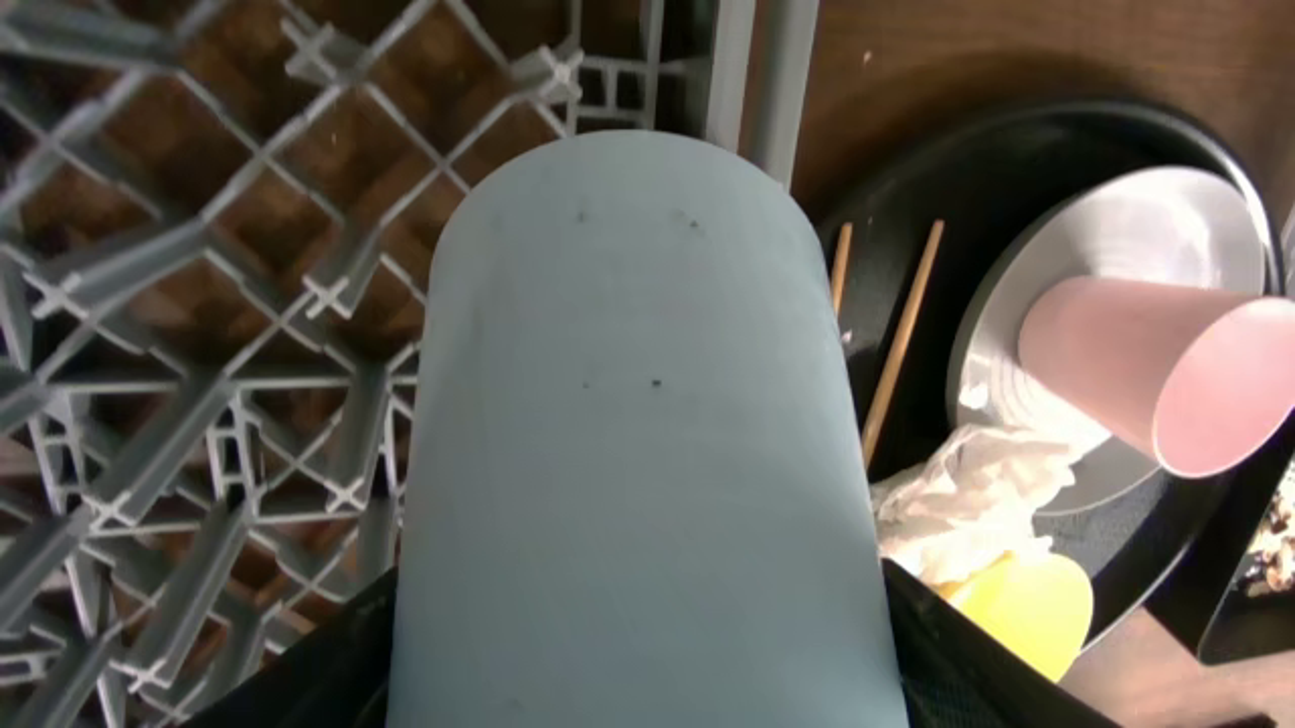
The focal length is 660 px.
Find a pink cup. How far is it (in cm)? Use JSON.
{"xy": [1166, 356], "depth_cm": 24.6}
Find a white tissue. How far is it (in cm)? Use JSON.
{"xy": [956, 506], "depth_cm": 29.9}
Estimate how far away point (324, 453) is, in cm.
24.7
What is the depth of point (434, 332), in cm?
9.5
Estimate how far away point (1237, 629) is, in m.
0.467
